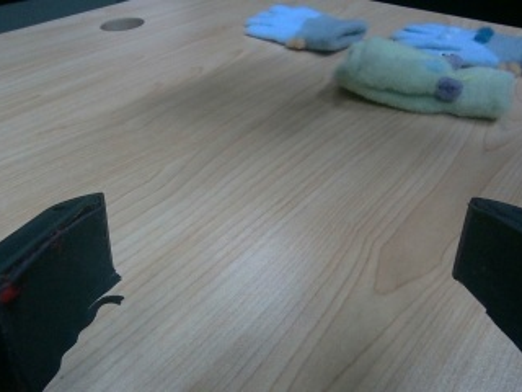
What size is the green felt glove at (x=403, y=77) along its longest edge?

10.9 centimetres, roughly.

